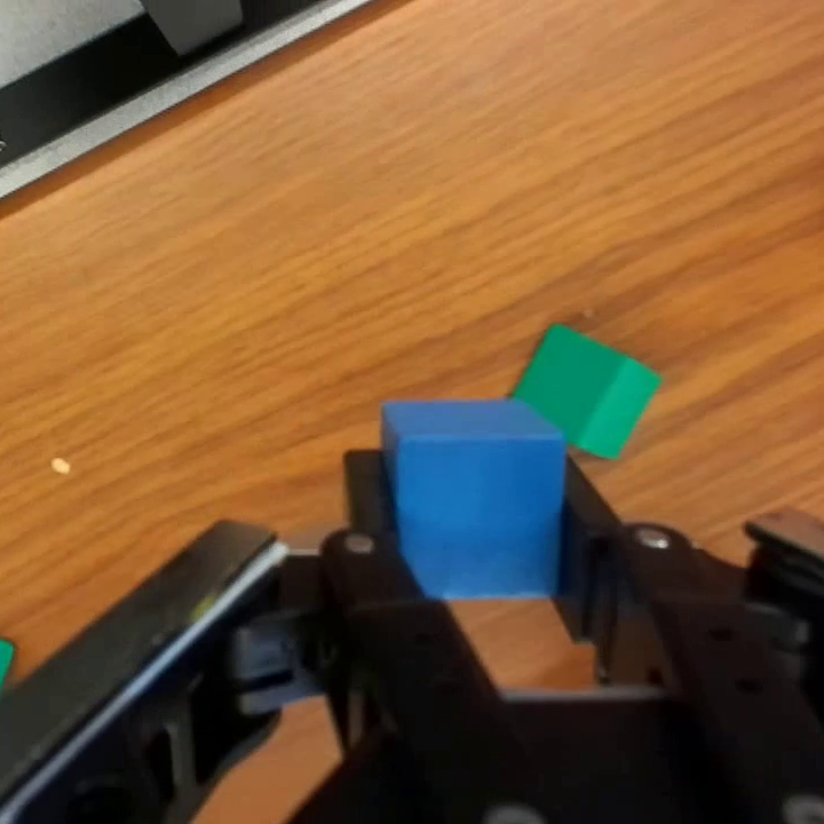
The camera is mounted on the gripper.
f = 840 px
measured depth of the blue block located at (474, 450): 0.144 metres
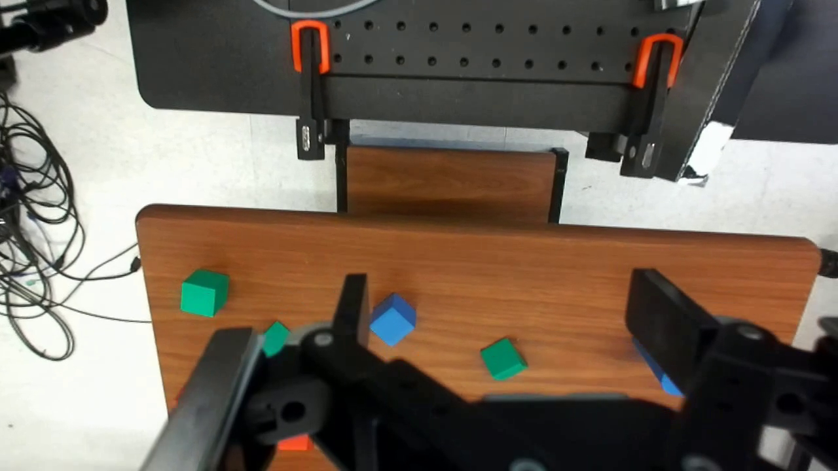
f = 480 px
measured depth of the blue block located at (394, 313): 0.416 metres
